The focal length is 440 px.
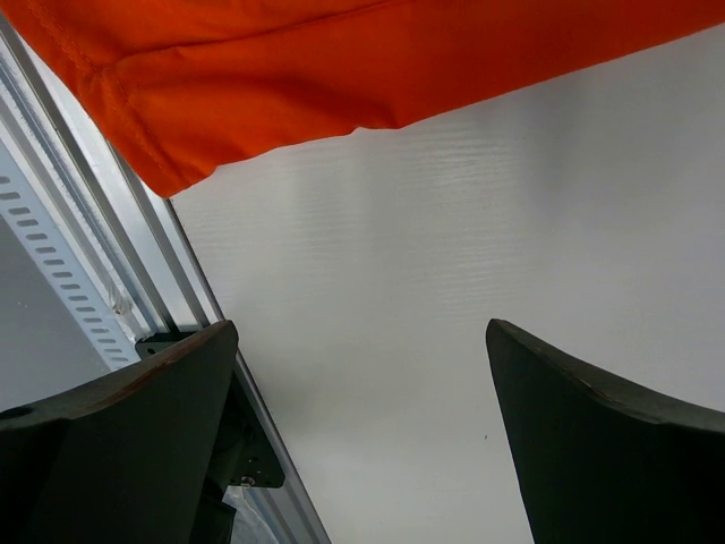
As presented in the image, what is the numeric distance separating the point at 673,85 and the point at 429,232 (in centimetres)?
13.1

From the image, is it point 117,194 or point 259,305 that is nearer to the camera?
point 117,194

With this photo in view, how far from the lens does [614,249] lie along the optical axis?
0.24 m

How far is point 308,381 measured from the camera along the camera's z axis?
350 millimetres

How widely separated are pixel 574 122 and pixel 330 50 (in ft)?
0.39

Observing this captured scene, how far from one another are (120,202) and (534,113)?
0.813 ft

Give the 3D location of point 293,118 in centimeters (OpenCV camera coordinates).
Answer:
(-3.4, -7.7, 21.4)

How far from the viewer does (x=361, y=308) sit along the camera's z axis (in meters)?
0.30

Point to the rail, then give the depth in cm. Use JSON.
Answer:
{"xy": [79, 227], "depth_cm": 29.3}

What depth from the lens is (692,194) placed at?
0.22 meters

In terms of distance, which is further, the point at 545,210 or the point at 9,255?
the point at 9,255

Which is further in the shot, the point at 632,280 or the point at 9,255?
the point at 9,255

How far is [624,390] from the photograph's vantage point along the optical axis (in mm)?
86

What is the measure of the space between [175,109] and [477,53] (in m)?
0.14

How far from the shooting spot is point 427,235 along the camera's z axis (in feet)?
0.85

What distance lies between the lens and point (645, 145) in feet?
0.69

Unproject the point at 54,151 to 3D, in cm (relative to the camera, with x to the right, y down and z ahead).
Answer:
(-18.7, -7.7, 26.5)

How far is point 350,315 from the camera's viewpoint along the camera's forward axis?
0.30 meters
